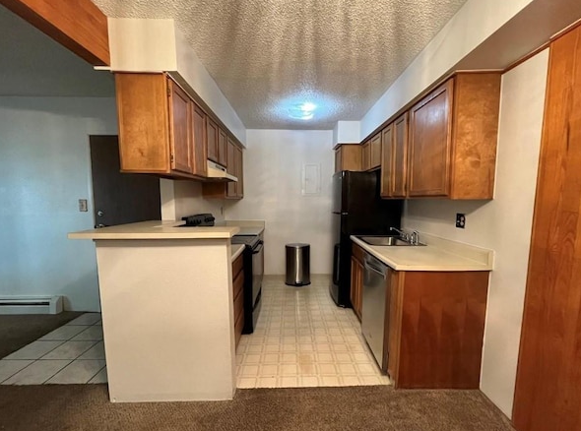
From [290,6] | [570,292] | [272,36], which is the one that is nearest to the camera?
[570,292]

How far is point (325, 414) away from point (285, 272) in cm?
292

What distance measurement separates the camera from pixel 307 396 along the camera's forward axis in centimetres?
178

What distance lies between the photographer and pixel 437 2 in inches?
56.9

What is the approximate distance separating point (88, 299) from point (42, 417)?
176cm

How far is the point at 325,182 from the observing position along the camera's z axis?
4.44 metres

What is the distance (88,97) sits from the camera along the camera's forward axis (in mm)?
3003

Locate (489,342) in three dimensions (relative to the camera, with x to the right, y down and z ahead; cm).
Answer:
(132, 85, 171)

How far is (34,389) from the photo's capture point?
1875 millimetres

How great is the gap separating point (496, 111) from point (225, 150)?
257 cm

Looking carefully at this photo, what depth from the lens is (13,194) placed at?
3.03 metres

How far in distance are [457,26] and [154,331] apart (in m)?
2.61

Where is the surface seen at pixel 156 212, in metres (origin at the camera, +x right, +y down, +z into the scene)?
(-1.54, -0.03, 3.10)

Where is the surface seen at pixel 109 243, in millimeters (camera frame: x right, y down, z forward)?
(-1117, 177, 1668)

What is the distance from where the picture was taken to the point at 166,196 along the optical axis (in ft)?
7.88

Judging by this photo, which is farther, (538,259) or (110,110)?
(110,110)

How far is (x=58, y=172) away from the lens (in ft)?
9.94

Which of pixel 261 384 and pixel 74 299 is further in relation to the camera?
pixel 74 299

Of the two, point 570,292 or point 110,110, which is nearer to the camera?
point 570,292

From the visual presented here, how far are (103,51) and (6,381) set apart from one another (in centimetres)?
242

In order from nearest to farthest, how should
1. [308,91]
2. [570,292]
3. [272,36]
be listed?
[570,292] < [272,36] < [308,91]

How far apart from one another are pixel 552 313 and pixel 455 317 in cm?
56

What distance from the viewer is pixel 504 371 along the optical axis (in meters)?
1.59
